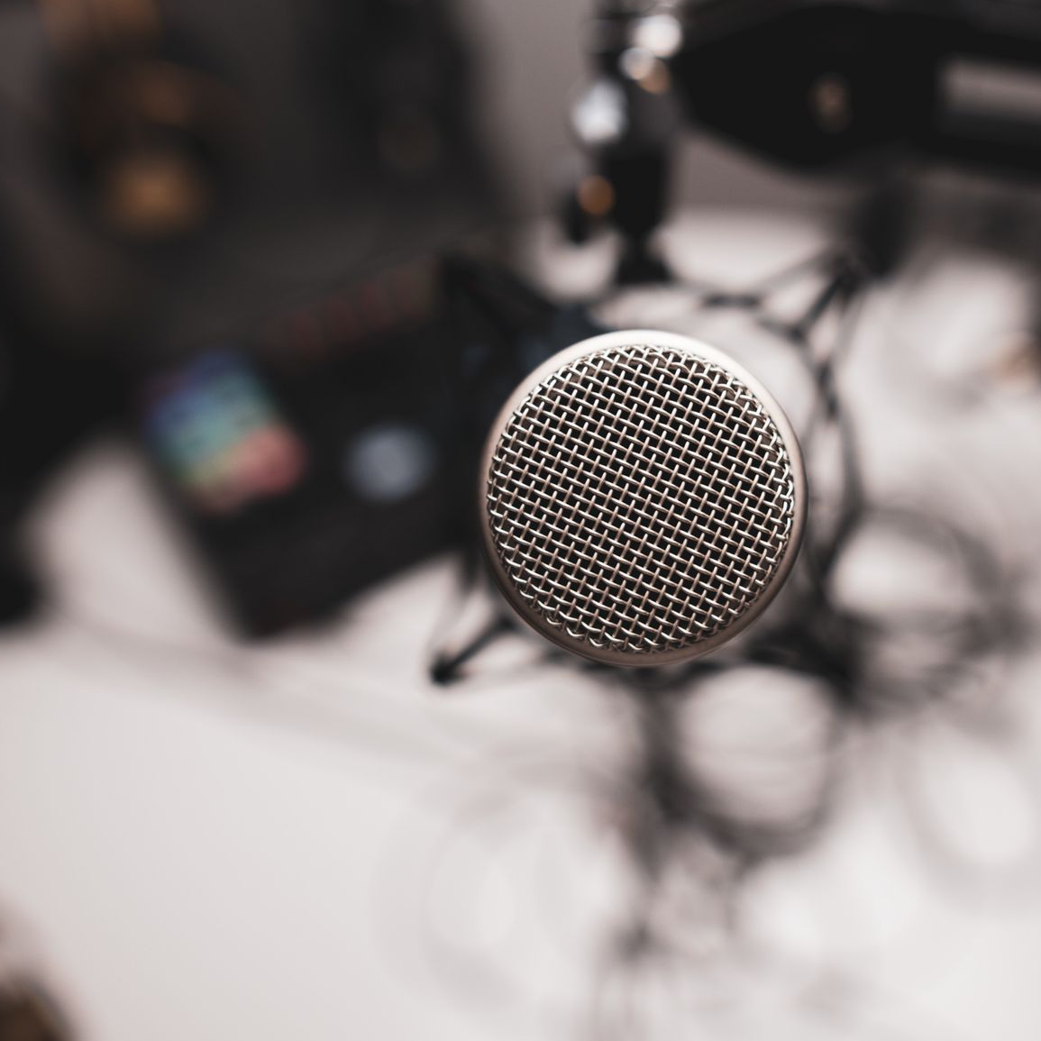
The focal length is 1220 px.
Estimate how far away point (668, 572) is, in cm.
18.1
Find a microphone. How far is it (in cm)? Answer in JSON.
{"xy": [642, 499], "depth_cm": 18.2}
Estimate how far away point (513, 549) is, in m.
0.182
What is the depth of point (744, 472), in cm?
18.2
